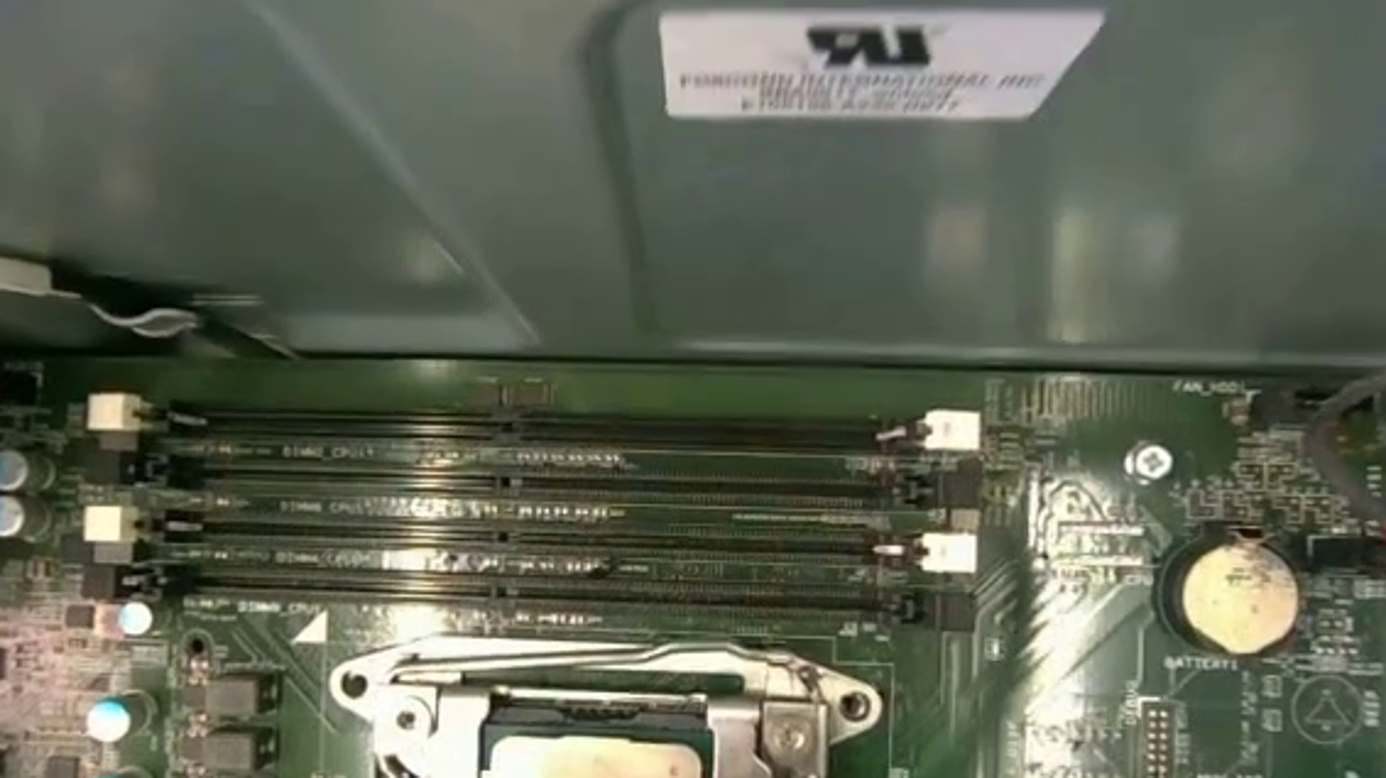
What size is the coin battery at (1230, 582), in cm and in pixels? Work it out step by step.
True span ≈ 2.0 cm
Endpoints: (1230, 539), (1230, 654)
Apparent span = 654 − 539 = 115 px
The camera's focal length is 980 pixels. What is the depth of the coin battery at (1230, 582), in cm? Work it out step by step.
Distance from the camera = focal length × true span ÷ apparent span = 980 × 2.0 ÷ 115 = 17.0 cm
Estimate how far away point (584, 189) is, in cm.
10.2
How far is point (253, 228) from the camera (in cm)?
12.4
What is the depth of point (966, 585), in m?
0.165
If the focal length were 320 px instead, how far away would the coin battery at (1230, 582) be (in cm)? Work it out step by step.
Distance from the camera = focal length × true span ÷ apparent span = 320 × 2.0 ÷ 115 = 5.6 cm
